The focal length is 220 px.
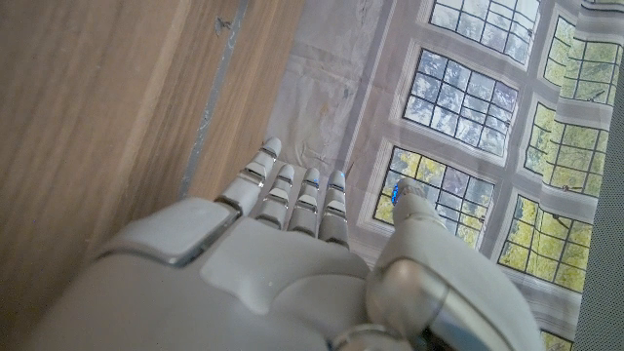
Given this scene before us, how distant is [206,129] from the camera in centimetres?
24.5

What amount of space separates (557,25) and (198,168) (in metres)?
0.92

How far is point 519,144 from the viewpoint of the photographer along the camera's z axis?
0.54 m

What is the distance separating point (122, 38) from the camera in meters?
0.13

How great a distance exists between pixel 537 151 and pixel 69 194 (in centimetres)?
83.5

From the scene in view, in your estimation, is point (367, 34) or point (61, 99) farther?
point (367, 34)

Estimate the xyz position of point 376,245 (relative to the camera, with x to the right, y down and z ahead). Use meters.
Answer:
(0.139, 0.131, 0.495)

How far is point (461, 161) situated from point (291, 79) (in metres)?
0.45

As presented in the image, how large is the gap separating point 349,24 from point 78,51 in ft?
1.80

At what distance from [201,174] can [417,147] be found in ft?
1.50

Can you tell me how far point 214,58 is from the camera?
22.1 cm

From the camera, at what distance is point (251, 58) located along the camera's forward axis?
310 mm

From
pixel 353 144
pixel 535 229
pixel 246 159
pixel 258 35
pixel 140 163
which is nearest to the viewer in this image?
pixel 140 163

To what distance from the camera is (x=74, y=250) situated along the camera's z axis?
0.14 meters

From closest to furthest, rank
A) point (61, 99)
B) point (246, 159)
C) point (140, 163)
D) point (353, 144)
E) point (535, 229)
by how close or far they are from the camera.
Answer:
point (61, 99), point (140, 163), point (246, 159), point (353, 144), point (535, 229)

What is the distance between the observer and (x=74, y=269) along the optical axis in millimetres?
138

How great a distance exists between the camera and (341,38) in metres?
0.52

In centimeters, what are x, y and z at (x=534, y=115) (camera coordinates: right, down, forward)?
(56.3, -16.1, 55.7)

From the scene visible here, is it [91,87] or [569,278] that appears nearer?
[91,87]

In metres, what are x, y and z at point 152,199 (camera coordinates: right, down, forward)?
(-0.144, 0.013, 0.190)

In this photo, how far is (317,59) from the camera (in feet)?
1.71

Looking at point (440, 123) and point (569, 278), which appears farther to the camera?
point (569, 278)

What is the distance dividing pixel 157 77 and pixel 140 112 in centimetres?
2.7
